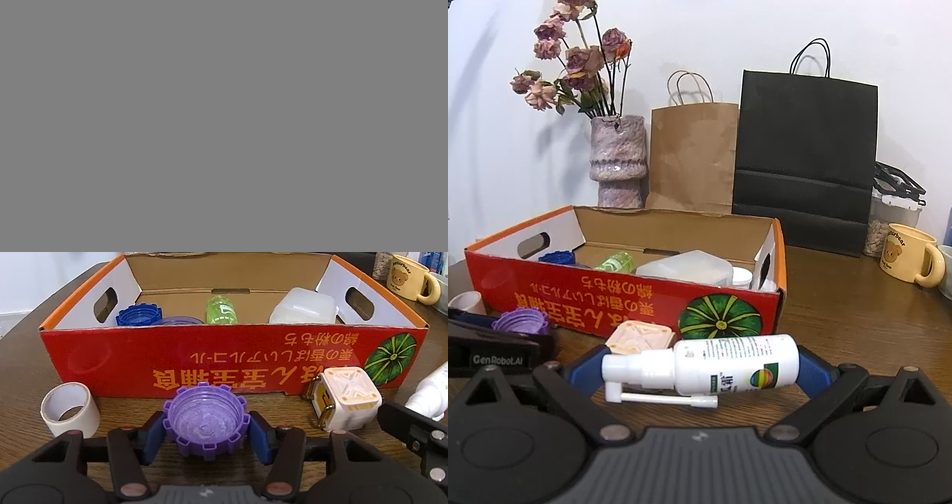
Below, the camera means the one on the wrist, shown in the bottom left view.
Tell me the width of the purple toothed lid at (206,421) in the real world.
It measures about 5.0 cm.
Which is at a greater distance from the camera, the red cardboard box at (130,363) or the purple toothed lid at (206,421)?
The red cardboard box is the farther one.
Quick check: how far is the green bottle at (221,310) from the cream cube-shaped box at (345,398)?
Best guess: 15.3 cm.
